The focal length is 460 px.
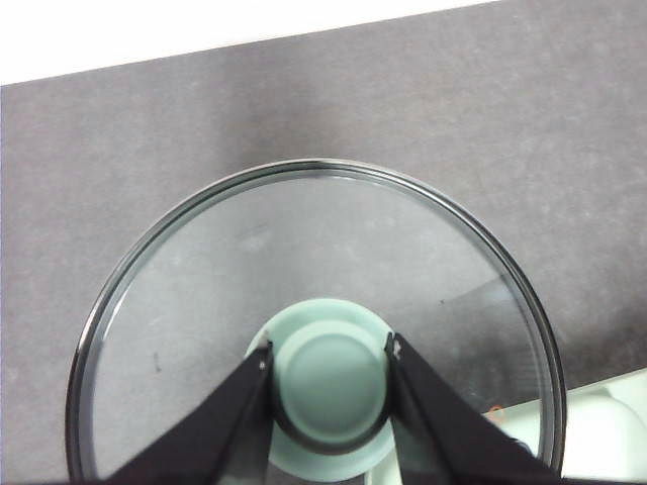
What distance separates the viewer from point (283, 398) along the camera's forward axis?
0.341 feet

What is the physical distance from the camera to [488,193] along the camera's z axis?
412 millimetres

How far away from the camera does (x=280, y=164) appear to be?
162 millimetres

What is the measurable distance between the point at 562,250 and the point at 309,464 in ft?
1.172

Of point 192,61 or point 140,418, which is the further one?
point 192,61

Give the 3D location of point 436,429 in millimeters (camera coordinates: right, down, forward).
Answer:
(18, 32, 79)

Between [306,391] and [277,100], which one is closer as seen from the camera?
[306,391]

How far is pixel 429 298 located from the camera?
1.201ft

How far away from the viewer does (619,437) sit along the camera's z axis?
0.871 feet

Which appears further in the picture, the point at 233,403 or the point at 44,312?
the point at 44,312

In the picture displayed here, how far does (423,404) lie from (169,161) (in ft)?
1.225

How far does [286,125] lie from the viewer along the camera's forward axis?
0.425 meters

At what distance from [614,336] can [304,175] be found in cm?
33.6

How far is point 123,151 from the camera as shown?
0.408 m

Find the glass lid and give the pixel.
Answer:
[202, 293]

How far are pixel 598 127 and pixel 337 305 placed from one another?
1.404 ft

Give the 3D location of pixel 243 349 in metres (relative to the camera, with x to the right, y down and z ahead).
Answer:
(-0.068, 0.082, 0.356)

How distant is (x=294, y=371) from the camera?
10.5 cm

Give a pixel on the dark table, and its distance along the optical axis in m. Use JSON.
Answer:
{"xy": [505, 121], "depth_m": 0.436}
